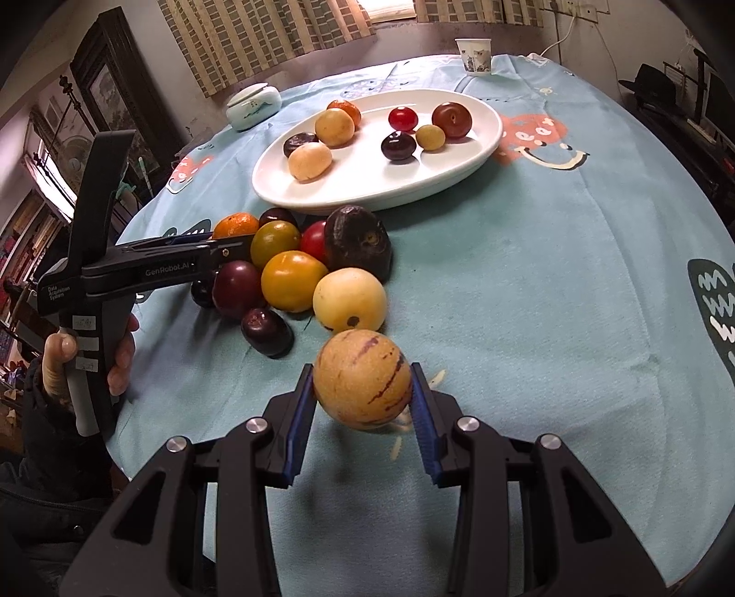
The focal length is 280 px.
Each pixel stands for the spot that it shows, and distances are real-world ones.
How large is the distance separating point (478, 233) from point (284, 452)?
0.17m

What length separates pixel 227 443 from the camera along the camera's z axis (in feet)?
0.21

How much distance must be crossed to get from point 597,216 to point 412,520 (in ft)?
0.74

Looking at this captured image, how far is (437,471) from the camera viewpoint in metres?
0.06

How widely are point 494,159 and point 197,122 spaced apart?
174.8 cm

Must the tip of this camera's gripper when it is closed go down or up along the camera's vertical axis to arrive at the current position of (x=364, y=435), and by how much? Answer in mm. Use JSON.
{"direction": "down", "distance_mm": 28}

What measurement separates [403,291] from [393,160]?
0.459ft

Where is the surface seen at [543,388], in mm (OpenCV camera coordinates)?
(85, 42, 109)

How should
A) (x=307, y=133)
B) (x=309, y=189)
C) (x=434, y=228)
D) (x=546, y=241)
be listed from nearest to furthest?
(x=546, y=241) < (x=434, y=228) < (x=309, y=189) < (x=307, y=133)

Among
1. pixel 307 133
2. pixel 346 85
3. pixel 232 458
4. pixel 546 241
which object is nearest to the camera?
pixel 232 458

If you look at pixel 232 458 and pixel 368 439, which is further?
pixel 368 439

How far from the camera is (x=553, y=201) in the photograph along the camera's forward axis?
17.1 cm

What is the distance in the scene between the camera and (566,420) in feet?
0.31

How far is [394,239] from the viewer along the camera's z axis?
194 mm

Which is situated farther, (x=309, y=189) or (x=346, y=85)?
(x=346, y=85)

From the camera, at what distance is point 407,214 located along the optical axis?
0.20 meters

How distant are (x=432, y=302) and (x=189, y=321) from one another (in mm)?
196

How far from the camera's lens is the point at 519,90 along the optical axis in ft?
0.99

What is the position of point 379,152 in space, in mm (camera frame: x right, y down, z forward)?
(16, -151, 260)

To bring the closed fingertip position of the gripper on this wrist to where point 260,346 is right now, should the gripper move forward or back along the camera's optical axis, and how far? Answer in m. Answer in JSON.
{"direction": "forward", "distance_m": 0.025}

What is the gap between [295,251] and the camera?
169 millimetres

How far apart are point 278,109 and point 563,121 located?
23.05 inches

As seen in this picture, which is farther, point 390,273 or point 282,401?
point 390,273

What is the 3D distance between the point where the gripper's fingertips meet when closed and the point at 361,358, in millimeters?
35

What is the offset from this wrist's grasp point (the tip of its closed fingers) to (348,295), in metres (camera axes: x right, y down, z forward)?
(-0.009, -0.039, 0.007)

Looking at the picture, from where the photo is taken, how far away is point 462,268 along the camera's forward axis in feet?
0.54

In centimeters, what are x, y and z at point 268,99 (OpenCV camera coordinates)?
(-21.5, -45.0, 48.9)
